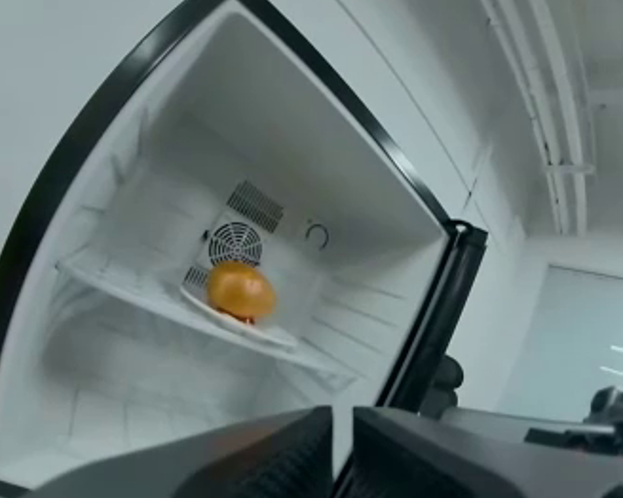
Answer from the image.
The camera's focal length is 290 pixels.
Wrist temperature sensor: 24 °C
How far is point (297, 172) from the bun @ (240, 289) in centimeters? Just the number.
19.0
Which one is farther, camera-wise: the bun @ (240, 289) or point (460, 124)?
point (460, 124)
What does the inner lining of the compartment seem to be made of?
It looks like smooth, molded white plastic.
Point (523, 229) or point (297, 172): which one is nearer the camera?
point (297, 172)
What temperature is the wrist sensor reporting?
The wrist sensor is reporting 24 °C.
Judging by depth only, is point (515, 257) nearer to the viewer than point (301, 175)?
No.
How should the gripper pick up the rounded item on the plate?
Close the fingers gently around its sides and lift it slowly, since it may be soft and the plate could slide.
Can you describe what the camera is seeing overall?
The camera looks at a tilted angle into an open, mostly empty white fridge-like compartment with a dark rim. A rounded orange item sits on a white plate on a shelf, in front of a round vent grille. Dark gripper fingers show at the bottom, and a white room with pipes is visible on the right.
